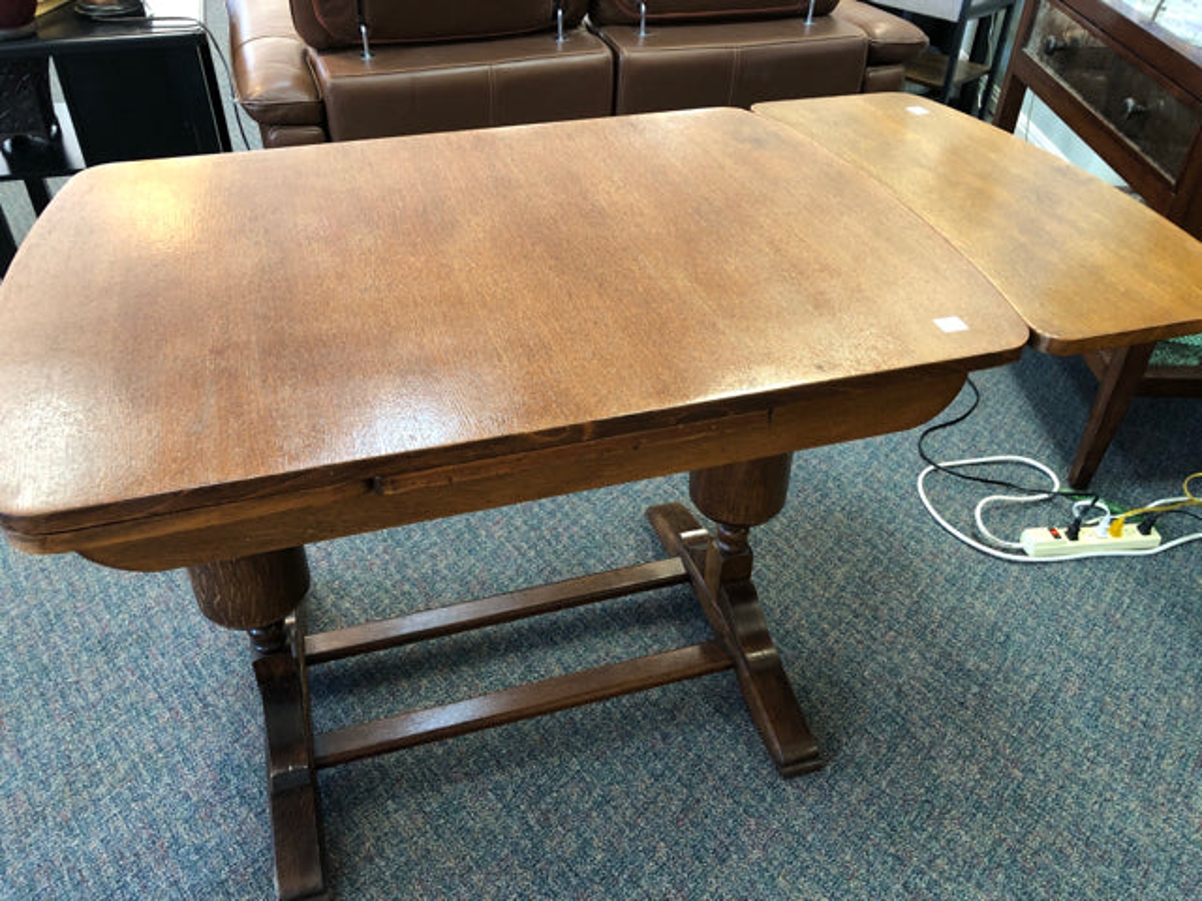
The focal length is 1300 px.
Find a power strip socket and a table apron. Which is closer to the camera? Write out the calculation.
Power strip socket: pixel (1084, 541), depth: about 221.5 cm
Table apron: pixel (506, 479), depth: about 145.5 cm
Depths: 145.5 < 221.5
Closer to the camera: table apron
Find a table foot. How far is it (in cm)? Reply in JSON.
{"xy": [740, 631], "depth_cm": 198.0}
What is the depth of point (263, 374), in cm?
140.4
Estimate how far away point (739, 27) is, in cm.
278.0
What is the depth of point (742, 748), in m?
1.933
